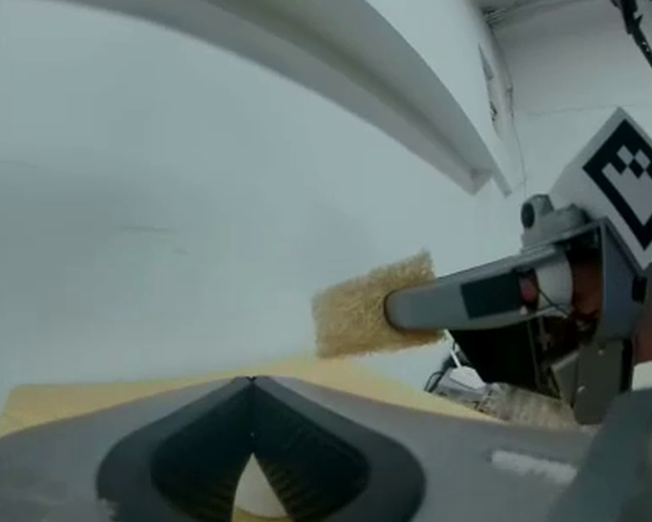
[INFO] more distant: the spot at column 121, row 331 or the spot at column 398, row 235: the spot at column 398, row 235
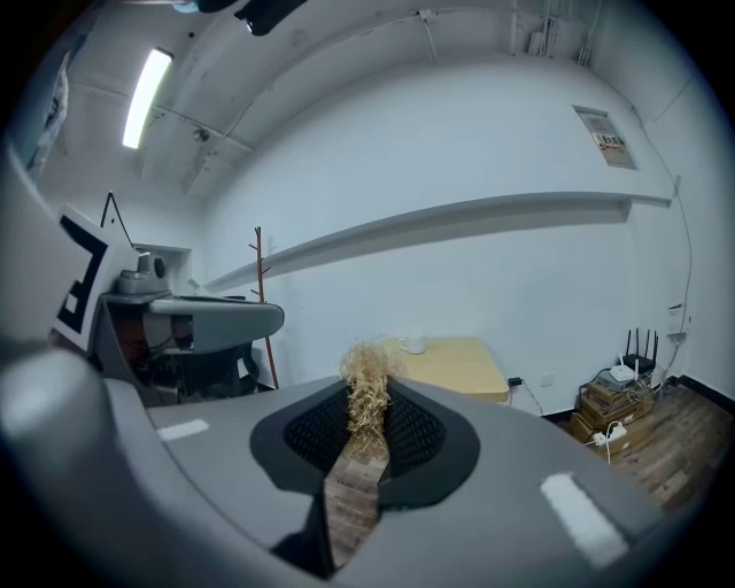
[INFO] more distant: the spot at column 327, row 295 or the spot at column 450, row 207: the spot at column 327, row 295
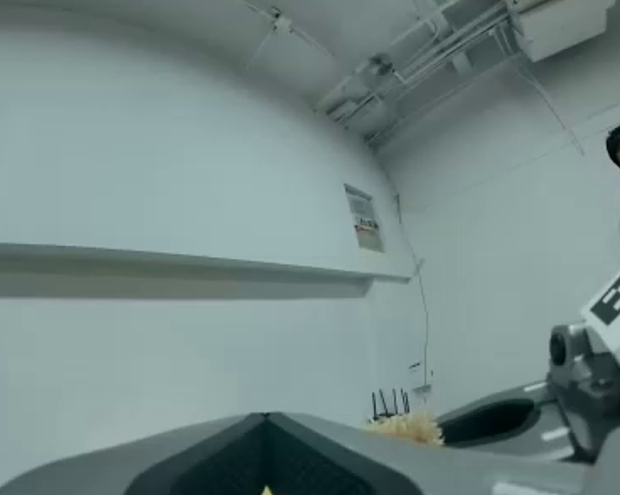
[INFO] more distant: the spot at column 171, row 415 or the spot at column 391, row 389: the spot at column 391, row 389
